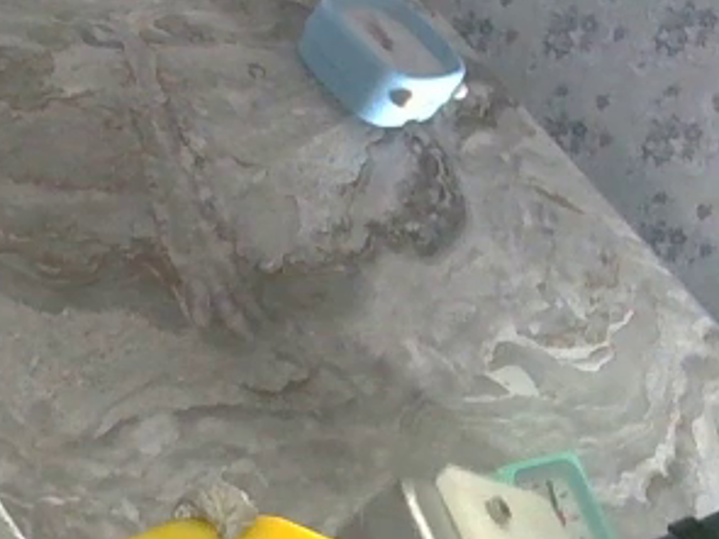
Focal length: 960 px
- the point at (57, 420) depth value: 37 cm.
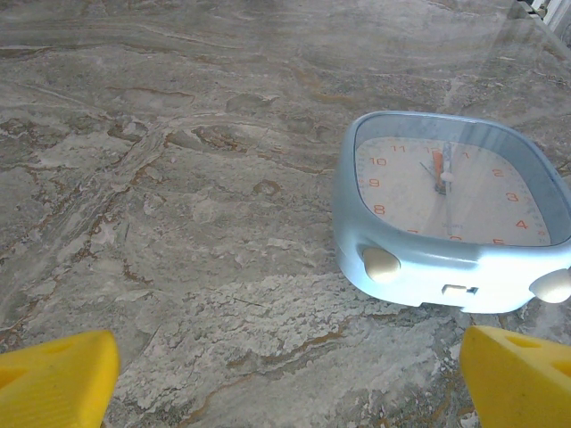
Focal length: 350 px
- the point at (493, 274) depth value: 12 cm.
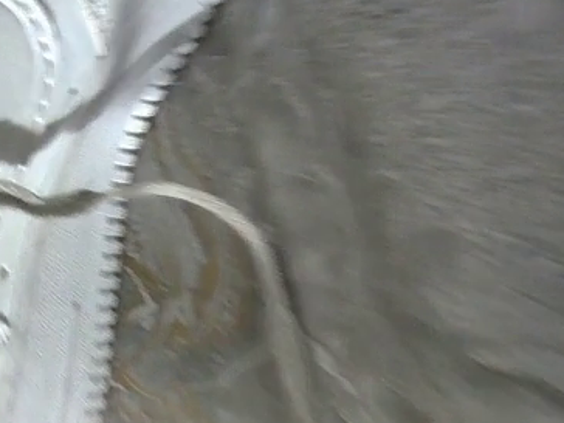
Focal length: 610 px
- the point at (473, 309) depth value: 13 cm.
